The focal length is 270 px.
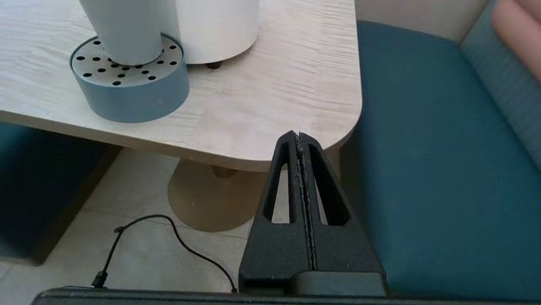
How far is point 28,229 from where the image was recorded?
0.774 metres

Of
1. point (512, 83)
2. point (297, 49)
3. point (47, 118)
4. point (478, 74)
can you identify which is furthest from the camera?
point (478, 74)

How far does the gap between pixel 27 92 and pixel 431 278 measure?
73.9 centimetres

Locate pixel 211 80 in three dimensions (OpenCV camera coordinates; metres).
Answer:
(-0.082, -0.100, 0.376)

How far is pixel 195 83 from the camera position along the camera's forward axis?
368 millimetres

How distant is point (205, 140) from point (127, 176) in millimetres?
963

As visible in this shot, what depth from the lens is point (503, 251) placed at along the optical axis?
0.595 metres

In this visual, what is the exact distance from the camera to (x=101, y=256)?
91.4 centimetres

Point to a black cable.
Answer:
(178,237)

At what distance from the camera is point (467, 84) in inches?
39.84

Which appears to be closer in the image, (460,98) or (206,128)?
(206,128)

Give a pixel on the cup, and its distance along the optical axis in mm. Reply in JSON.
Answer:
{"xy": [122, 29], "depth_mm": 271}

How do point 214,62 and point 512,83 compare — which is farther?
point 512,83

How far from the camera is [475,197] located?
68.2 cm

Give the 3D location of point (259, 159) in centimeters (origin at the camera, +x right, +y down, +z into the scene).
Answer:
(-1.1, 0.7, 29.6)

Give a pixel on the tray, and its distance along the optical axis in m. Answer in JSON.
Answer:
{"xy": [131, 91], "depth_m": 0.281}

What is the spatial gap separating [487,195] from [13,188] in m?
1.208

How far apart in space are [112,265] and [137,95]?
842 mm

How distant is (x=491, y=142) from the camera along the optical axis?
82.0 centimetres

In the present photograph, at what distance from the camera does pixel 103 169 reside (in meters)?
1.089
